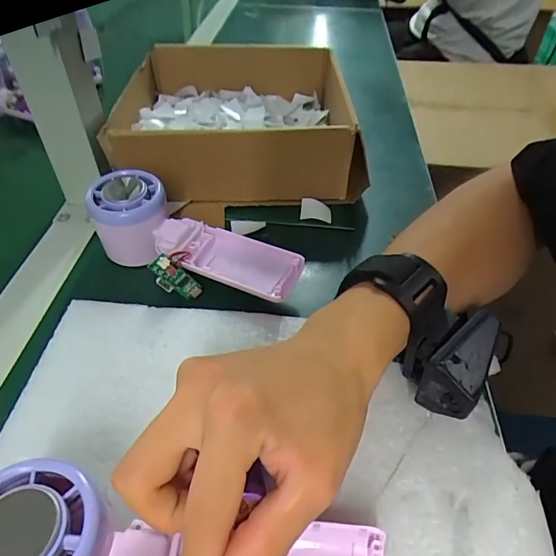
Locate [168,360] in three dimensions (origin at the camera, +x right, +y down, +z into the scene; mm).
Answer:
(-68, 51, 271)

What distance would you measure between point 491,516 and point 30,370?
0.879ft

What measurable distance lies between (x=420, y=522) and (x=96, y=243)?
28.0 cm

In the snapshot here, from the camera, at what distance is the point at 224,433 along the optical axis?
6.16 inches

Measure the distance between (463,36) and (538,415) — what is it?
37.85 inches

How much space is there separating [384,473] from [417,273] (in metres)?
0.11

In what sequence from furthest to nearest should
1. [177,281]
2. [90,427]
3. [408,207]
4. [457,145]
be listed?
[457,145] > [408,207] > [177,281] > [90,427]

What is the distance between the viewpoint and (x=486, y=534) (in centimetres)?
20.4

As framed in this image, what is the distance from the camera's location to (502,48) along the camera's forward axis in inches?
42.56

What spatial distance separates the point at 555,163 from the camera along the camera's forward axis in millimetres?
277

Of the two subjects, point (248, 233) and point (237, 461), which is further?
point (248, 233)

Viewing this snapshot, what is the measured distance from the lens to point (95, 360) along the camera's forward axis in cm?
27.0

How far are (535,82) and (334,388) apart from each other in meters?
0.88

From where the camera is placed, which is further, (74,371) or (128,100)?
(128,100)

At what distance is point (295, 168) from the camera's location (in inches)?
14.56

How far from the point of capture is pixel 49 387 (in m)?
0.26

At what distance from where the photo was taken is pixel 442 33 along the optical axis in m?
1.06

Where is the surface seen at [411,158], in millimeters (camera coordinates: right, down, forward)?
(141, -126, 458)

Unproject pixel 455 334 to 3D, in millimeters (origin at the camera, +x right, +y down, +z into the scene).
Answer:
(99, 31, 243)

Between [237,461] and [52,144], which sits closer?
[237,461]

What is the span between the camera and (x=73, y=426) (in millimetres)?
239

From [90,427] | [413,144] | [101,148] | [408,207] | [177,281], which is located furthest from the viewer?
[413,144]
